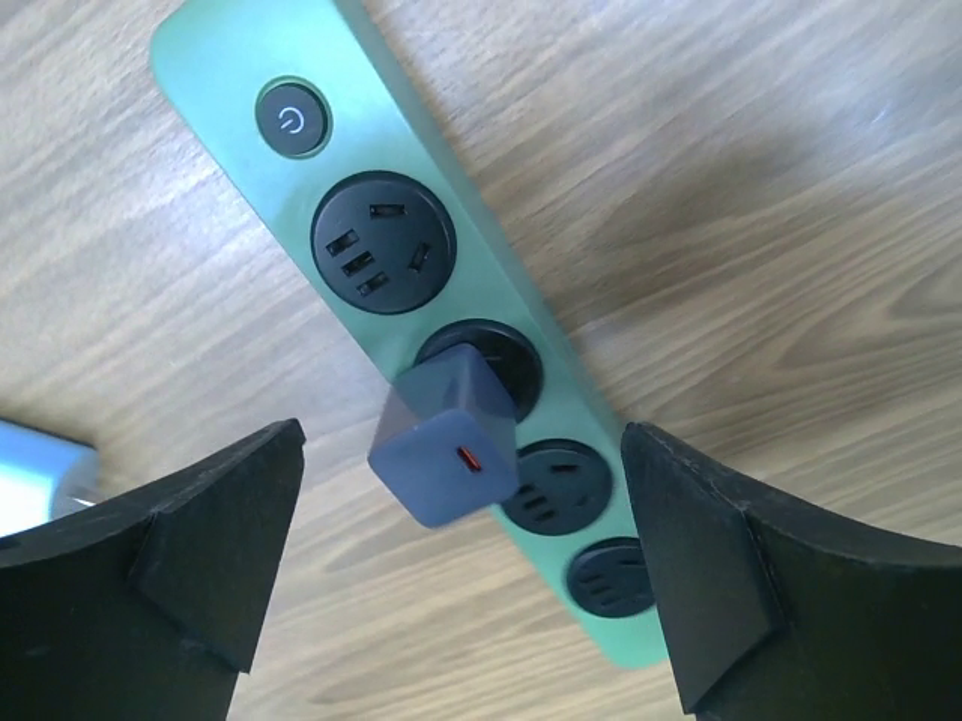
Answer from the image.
From the camera's view, which of the two is not the rightmost: the plug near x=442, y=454 or the green power strip?
A) the plug B) the green power strip
Answer: B) the green power strip
The arm must reach the green power strip, starting from the plug; which direction across the image is that, left or right?
A) right B) left
Answer: B) left
